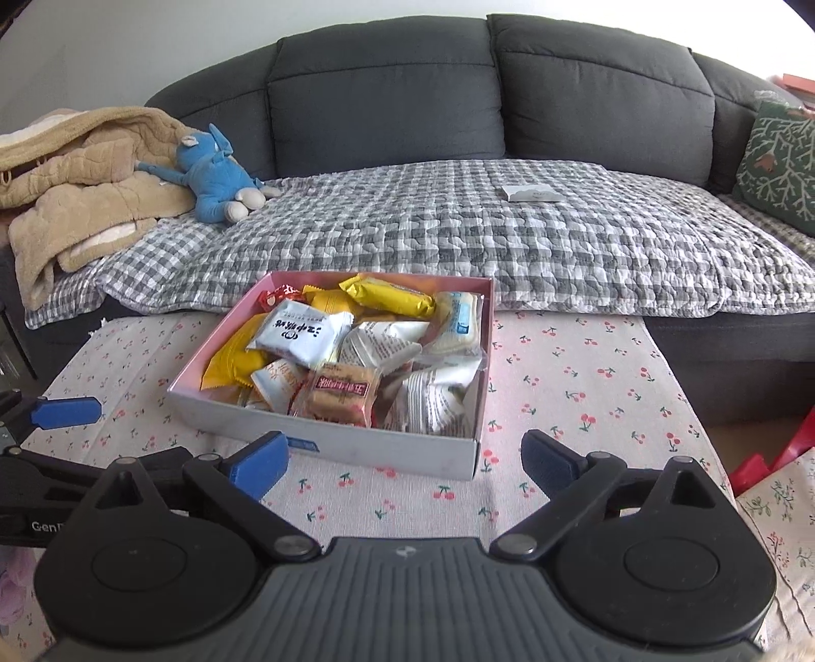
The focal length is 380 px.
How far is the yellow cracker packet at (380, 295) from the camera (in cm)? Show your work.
True span ≈ 9.0 cm
Opposite edges: (340, 283), (433, 311)
Apparent span = sqrt((433 - 340)^2 + (311 - 283)^2) = 97 px
Depth = focal length * true span / apparent span = 380 * 9.0 / 97 = 35.3 cm
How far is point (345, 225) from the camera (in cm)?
48.1
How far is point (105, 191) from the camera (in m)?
0.615
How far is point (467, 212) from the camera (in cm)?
44.3
